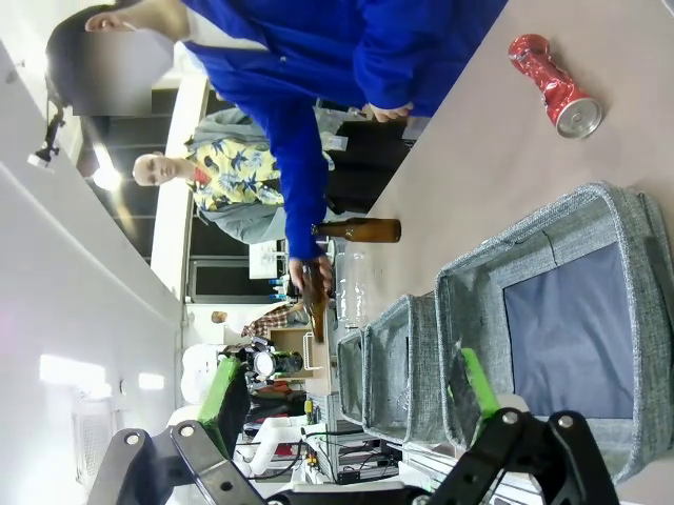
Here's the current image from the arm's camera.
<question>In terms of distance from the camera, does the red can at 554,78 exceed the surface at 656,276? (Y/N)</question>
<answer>Y.</answer>
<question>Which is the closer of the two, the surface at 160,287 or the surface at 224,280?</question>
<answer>surface at 160,287</answer>
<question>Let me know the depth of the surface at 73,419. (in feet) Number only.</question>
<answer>6.7</answer>
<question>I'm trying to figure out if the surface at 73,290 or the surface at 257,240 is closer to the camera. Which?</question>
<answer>surface at 257,240</answer>
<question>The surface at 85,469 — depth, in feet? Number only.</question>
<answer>6.7</answer>
